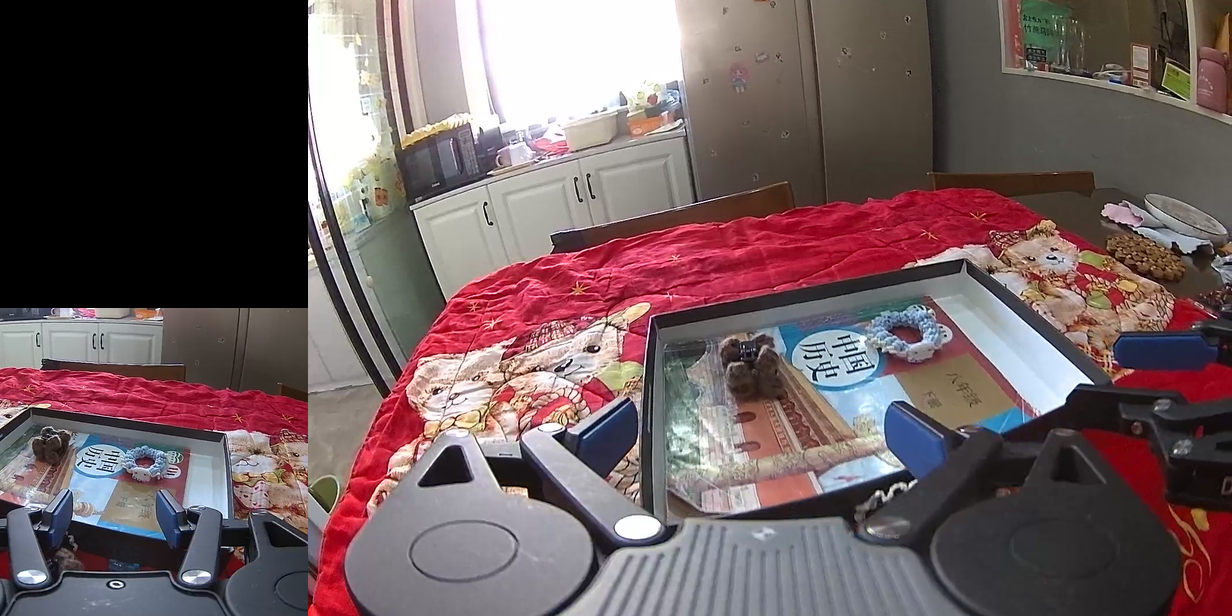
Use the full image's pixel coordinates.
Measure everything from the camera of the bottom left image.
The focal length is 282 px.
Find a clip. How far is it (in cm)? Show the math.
Position in the image: (51, 446)
Opposite edges: (33, 437), (66, 452)
Size in pixels = sqrt((66 - 33)^2 + (452 - 437)^2) = 36 px
Real size ≈ 5.0 cm
Depth = focal length * real size / size in pixels = 282 * 5.0 / 36 = 39.2 cm
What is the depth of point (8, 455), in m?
0.386
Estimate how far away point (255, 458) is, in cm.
39.0
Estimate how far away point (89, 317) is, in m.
1.869
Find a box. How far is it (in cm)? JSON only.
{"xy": [226, 476], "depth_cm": 31.4}
